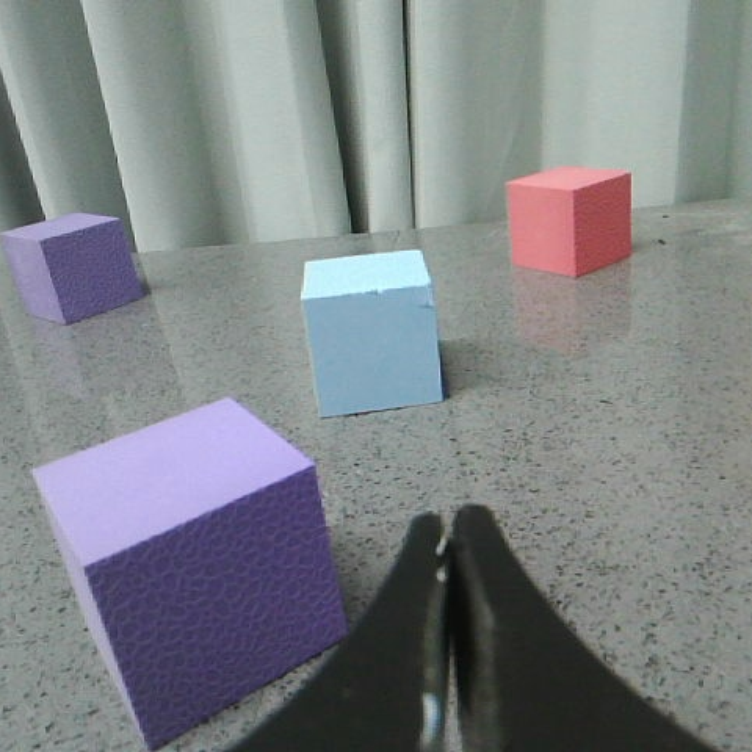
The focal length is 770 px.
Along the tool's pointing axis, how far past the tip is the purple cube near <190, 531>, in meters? 0.066 m
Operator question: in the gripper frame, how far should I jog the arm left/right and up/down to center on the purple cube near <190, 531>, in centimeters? 6.7 cm to the left and 3.7 cm down
